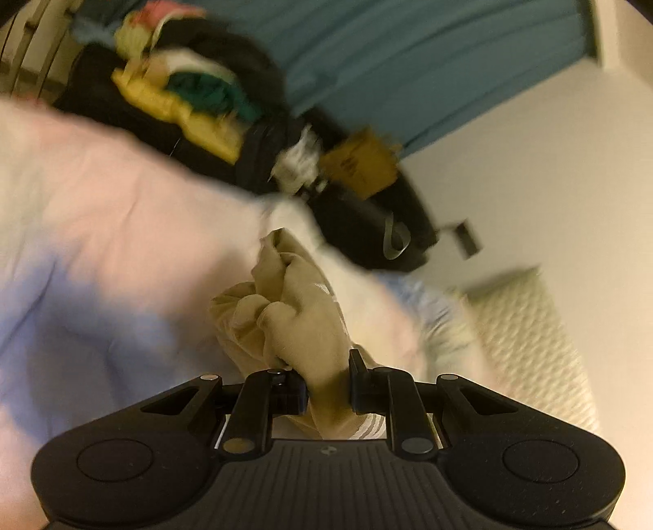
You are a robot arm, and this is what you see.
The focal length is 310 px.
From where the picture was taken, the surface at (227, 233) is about 370 millimeters away.
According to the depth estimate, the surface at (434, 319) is 814 millimeters from the camera.
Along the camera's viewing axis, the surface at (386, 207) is 1345 millimeters out.
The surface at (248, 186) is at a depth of 806 millimeters.
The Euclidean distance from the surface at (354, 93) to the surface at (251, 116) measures 641 millimeters.
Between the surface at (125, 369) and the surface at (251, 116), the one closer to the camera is the surface at (125, 369).
